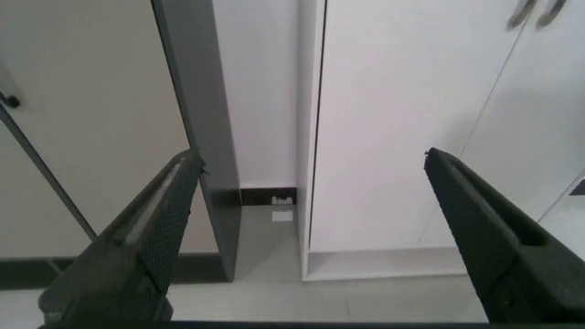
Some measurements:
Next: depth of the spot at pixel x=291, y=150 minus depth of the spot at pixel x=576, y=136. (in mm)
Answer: 347
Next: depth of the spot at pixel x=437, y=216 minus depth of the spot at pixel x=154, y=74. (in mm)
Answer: 238
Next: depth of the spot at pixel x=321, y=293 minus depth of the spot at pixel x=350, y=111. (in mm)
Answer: 239
